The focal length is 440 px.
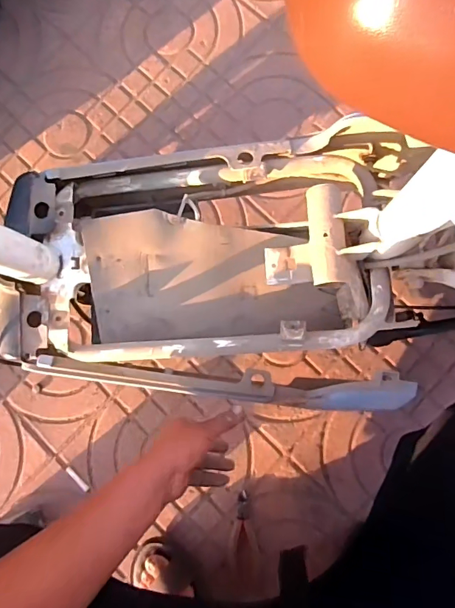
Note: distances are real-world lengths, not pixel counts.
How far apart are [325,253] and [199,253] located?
182 mm

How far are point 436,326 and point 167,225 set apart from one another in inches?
16.15

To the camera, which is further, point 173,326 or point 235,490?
point 235,490

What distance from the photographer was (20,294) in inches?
22.00

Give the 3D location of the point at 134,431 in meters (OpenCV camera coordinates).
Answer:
(-0.171, 0.235, 0.814)

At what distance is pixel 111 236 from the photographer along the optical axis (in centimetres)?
55.2

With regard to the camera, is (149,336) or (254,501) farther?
(254,501)

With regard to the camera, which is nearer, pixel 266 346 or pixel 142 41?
pixel 266 346

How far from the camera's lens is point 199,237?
0.595 meters

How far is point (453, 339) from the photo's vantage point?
795 millimetres

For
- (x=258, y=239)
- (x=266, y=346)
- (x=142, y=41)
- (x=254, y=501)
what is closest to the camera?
(x=266, y=346)

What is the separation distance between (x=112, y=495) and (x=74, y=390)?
1.459 feet

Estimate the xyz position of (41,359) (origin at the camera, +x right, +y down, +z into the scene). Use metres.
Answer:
(-0.235, 0.070, 0.558)

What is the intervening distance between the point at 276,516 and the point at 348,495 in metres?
0.130

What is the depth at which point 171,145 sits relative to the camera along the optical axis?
87.8 cm

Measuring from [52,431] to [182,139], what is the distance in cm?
61.7

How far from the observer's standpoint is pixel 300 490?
780mm

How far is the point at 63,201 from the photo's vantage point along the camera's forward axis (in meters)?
0.589

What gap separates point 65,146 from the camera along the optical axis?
0.895 m

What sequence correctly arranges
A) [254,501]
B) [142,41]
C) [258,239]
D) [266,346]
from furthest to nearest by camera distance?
[142,41] → [254,501] → [258,239] → [266,346]

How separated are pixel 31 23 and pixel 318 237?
2.828ft

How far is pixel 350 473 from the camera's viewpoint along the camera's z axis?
0.775 metres

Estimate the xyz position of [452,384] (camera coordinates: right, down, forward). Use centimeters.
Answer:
(40.4, 14.4, 79.2)
